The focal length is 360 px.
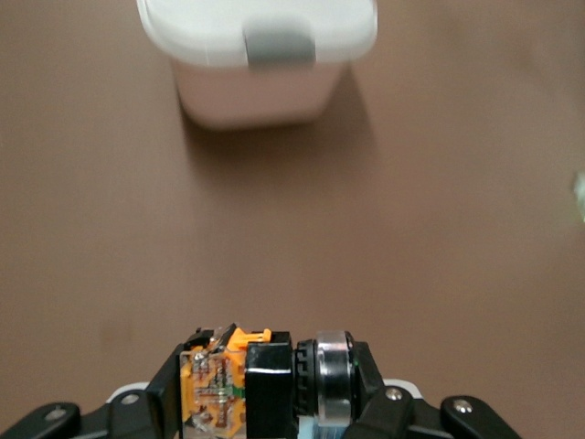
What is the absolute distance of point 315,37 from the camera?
34.1cm

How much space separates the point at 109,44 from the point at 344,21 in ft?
1.111

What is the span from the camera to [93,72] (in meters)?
0.468

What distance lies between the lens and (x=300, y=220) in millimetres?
436

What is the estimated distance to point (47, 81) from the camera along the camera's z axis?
45.2 cm

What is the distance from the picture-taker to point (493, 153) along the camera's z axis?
0.524m

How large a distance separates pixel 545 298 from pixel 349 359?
0.439 meters

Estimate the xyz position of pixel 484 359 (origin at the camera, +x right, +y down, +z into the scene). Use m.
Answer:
(0.220, 0.158, 0.408)

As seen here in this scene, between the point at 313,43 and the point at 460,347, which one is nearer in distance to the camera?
the point at 313,43

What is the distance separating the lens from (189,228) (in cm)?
41.0

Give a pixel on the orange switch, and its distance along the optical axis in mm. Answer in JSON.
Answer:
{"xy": [238, 384], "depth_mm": 129}

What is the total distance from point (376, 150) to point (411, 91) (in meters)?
0.134

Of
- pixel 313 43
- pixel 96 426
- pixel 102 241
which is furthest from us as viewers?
pixel 102 241

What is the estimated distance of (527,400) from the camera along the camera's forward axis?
0.399 m

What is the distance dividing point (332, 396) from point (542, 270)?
0.461 meters

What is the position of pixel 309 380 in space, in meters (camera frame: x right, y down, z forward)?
(0.005, 0.058, 0.131)

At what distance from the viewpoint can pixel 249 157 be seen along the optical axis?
45.7 cm

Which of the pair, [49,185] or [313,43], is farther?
[49,185]
